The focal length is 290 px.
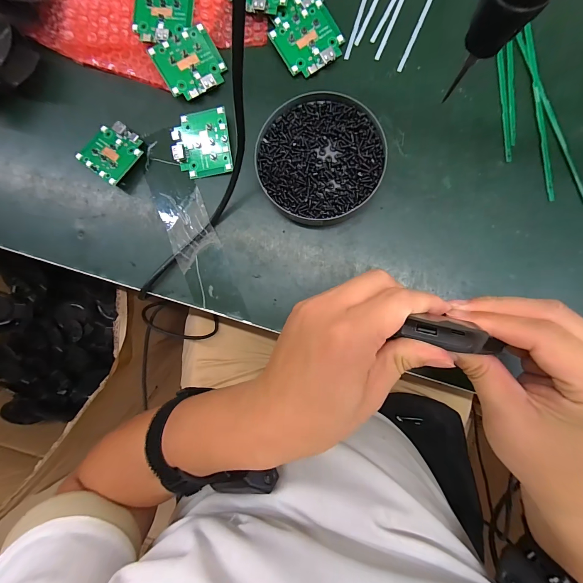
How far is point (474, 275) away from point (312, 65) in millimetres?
247

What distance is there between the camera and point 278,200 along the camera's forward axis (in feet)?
0.845

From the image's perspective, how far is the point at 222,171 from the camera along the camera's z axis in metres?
0.278

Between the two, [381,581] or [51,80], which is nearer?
[381,581]

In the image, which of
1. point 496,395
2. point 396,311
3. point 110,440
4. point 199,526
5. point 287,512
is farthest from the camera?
point 110,440

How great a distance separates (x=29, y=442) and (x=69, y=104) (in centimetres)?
76.9

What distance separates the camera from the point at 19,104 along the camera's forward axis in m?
0.303

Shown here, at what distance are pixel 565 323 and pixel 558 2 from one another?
307 mm

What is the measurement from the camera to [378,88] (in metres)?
0.272

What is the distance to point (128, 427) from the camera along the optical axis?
0.289 m

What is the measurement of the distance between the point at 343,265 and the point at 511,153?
182 millimetres

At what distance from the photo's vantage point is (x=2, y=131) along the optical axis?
30.7 centimetres

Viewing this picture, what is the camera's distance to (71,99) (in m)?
0.292

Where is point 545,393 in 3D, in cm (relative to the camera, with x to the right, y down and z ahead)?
(14.4, 5.7, 16.8)

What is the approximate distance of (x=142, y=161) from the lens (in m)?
0.285

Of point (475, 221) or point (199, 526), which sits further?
point (475, 221)

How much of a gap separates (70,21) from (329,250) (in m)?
0.332

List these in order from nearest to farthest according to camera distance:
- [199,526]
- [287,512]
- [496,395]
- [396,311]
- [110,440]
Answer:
1. [396,311]
2. [496,395]
3. [199,526]
4. [287,512]
5. [110,440]

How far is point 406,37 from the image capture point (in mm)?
272

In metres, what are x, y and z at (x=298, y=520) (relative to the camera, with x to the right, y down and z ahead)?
(0.006, 0.188, 0.249)

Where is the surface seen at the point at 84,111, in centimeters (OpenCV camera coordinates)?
(-20.8, -18.2, 29.1)

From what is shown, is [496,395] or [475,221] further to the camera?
[475,221]

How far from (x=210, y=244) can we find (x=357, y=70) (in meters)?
0.217
